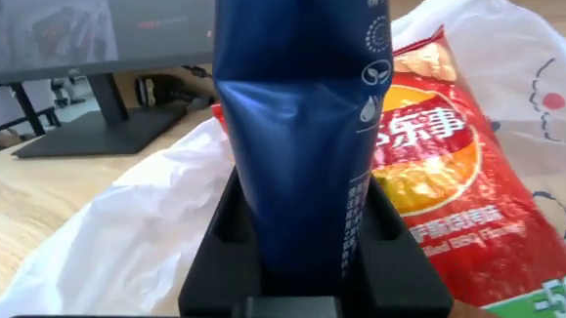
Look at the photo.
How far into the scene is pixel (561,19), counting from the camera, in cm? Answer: 34.5
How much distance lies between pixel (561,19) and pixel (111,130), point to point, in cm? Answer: 61.0
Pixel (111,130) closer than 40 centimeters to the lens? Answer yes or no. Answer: no
